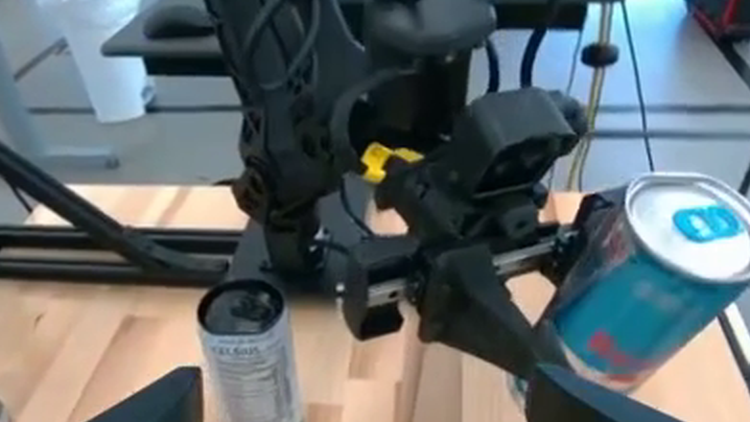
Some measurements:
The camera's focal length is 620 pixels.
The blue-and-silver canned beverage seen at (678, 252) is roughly 5.2 centimeters across.
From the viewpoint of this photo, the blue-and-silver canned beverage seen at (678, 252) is 21.3 centimeters away.
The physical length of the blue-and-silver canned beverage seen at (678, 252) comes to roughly 8.9 centimeters.
